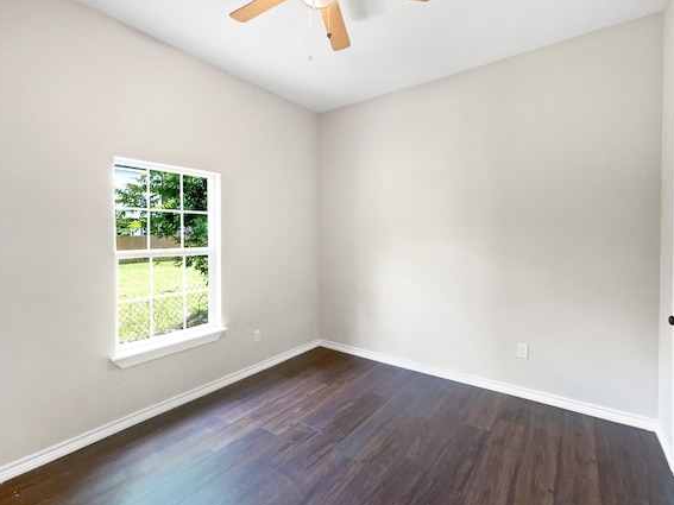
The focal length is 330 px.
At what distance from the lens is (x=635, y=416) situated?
89.5 inches

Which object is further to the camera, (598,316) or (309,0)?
(598,316)

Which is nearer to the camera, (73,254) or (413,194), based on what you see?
(73,254)

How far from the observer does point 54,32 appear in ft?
6.59

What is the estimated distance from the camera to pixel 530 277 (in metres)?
2.66

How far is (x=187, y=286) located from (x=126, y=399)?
3.08 feet

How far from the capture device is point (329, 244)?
12.9ft

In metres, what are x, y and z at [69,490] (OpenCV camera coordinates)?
(-1.44, 1.28, 1.70)

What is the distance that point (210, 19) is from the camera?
7.52ft

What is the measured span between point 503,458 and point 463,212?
1926 millimetres

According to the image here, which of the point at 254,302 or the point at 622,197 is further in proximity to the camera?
the point at 254,302

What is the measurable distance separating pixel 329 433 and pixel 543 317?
1.90 meters

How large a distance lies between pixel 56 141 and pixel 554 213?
3.45 m

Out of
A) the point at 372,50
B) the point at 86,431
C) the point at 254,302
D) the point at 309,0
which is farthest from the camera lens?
the point at 254,302

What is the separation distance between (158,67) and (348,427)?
3.02m

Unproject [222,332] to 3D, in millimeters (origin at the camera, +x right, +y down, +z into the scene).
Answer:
(-1029, 722, 2913)

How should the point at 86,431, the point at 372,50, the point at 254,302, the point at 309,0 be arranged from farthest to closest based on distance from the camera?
the point at 254,302
the point at 372,50
the point at 86,431
the point at 309,0

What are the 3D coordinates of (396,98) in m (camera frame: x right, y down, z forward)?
(0.60, -1.56, 3.38)

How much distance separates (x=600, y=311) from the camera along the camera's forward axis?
94.2 inches

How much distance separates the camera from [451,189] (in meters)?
3.05

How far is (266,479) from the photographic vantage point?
1.78 meters

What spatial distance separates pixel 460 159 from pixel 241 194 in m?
2.04

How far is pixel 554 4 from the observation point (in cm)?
215
